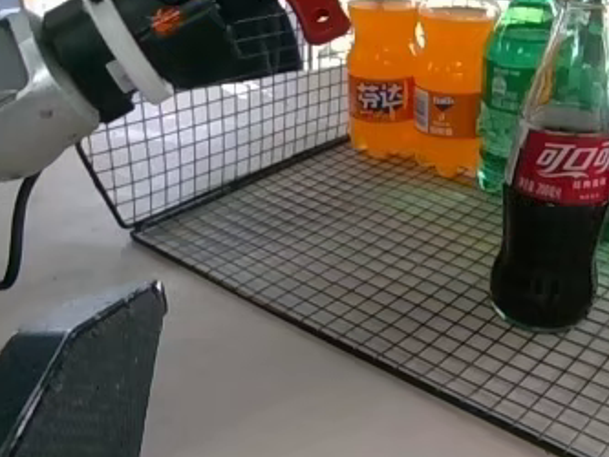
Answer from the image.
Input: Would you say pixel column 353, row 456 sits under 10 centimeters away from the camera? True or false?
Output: false
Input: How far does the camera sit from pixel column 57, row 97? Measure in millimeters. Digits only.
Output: 321
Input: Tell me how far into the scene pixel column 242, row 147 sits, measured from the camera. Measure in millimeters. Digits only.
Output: 599
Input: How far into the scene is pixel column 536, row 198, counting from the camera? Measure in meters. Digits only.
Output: 0.328
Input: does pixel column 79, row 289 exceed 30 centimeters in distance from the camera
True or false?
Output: true
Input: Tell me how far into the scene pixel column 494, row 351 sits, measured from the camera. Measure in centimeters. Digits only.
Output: 34.6
